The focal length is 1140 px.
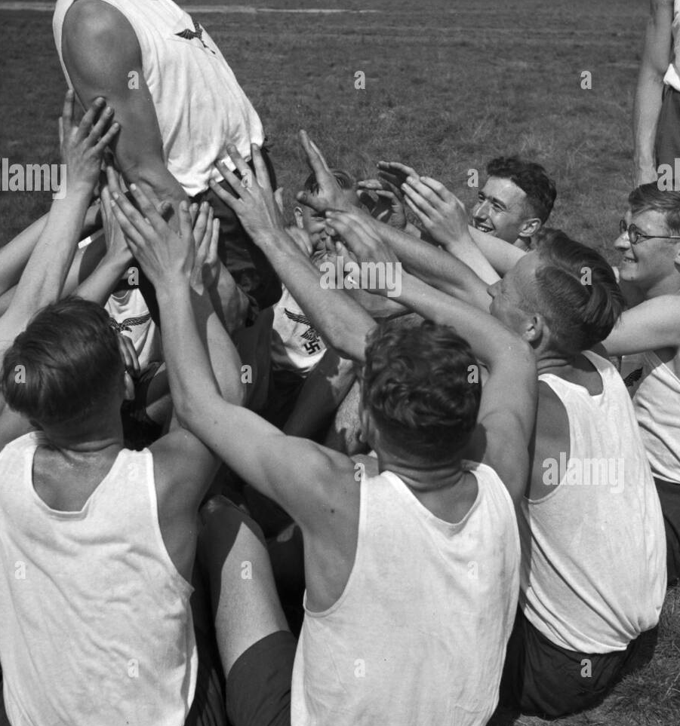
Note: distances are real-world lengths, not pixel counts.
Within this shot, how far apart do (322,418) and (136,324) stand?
107cm

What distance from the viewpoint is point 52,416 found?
2.70 m

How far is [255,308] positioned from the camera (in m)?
4.09

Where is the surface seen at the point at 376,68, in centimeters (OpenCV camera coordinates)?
(51, -409, 1568)

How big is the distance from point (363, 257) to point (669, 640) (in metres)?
1.68

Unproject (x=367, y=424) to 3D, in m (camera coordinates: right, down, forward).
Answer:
(0.07, 0.14, 2.70)

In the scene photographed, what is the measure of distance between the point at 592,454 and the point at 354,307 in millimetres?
798

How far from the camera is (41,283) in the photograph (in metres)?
3.42

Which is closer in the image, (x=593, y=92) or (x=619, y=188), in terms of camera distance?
(x=619, y=188)

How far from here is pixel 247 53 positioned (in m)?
17.2

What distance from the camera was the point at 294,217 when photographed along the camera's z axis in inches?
264

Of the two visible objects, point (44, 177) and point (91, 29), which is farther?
point (44, 177)

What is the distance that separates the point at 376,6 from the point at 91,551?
888 inches

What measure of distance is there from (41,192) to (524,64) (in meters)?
8.86

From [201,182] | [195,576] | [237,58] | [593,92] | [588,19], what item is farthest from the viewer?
[588,19]

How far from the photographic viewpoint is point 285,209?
25.4 feet

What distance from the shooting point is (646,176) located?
5369mm

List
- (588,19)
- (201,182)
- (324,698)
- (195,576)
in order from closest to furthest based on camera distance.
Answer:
(324,698), (195,576), (201,182), (588,19)

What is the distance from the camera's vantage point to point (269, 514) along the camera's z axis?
13.3 feet

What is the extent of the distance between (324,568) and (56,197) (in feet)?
5.29

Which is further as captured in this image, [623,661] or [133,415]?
[133,415]

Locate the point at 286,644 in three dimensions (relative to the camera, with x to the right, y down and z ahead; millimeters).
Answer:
(-143, 754, 3087)

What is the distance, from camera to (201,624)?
3184 millimetres
